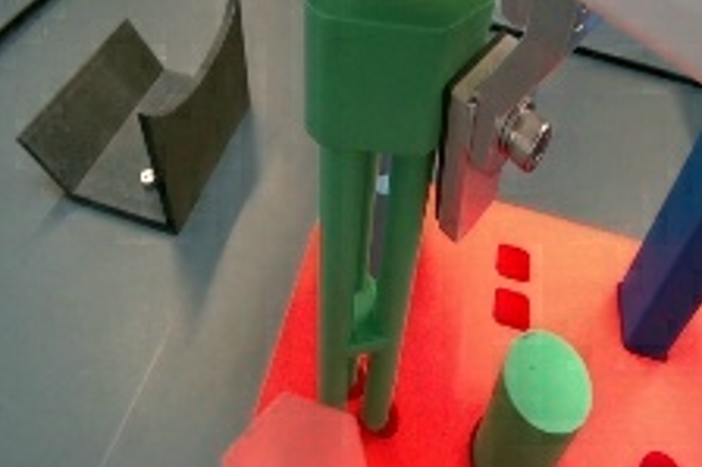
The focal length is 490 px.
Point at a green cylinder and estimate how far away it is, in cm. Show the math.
Position in the image: (543, 393)
Edge pixels: (490, 405), (572, 437)
Span in pixels = sqrt((572 - 490)^2 + (437 - 405)^2) = 88 px
Actual span: about 3.0 cm
Depth = focal length * actual span / span in pixels = 490 * 3.0 / 88 = 16.7 cm
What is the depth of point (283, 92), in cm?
41.6
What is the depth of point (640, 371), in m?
0.242
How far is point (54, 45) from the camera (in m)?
0.425
